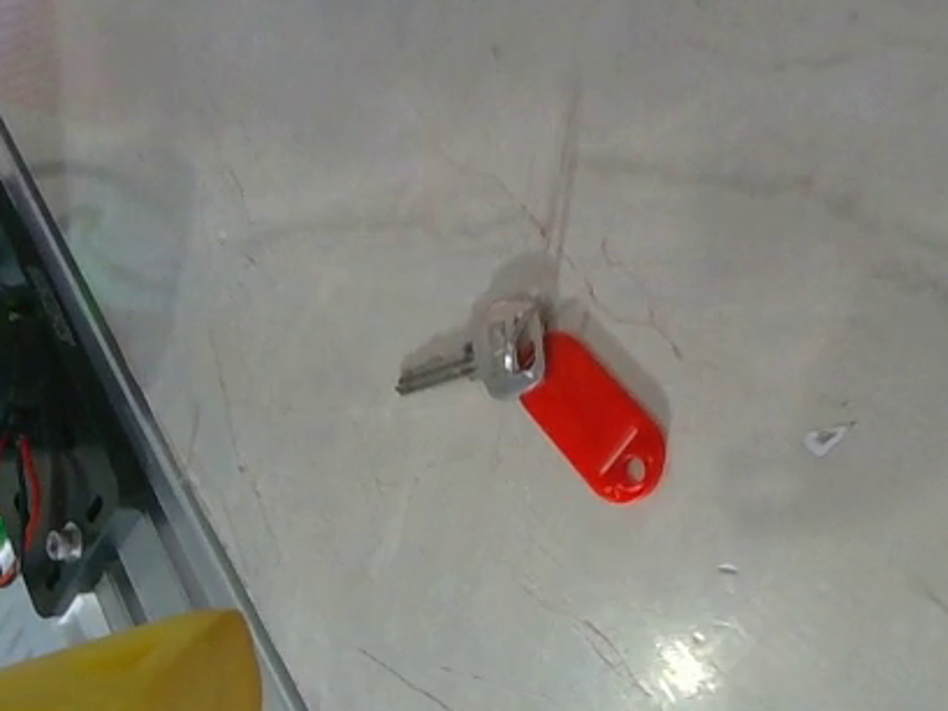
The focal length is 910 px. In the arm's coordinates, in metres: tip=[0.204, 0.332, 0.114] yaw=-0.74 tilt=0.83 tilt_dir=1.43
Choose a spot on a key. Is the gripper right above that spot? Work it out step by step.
Key: at (550, 392)
Going straight down, the gripper lands at: (879, 576)
Error right in the image ~ -0.075 m
Error up in the image ~ 0.041 m
Image right, in the arm's axes = (cos(yaw), sin(yaw)) = (cos(-0.74), sin(-0.74)) = (0.738, -0.674)
Image up, in the arm's axes = (-sin(yaw), cos(yaw)) = (0.674, 0.738)
Move = error right * image right + error up * image up = -0.075 * (0.738, -0.674) + 0.041 * (0.674, 0.738) = (-0.028, 0.081) m
Goal = tip + move = (0.204, 0.332) + (-0.028, 0.081) = (0.176, 0.413) m
Length of the move = sqrt((-0.028)**2 + 0.081**2) = 0.086 m
Lined up (within 0.02 m)? 0.086 >= 0.02, so no
